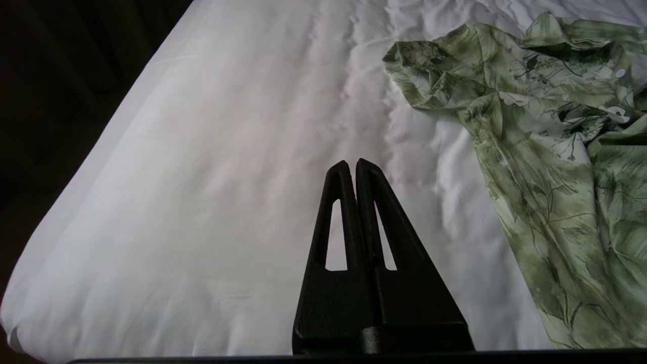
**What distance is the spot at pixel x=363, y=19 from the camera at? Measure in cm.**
around 55.9 cm

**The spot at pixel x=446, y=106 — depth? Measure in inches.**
around 16.6 in

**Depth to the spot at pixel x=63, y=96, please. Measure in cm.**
around 111.8 cm

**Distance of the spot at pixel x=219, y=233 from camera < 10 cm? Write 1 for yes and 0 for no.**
0

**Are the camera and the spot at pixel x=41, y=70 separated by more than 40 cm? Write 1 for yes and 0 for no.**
1

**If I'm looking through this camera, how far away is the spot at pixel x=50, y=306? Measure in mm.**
around 245 mm

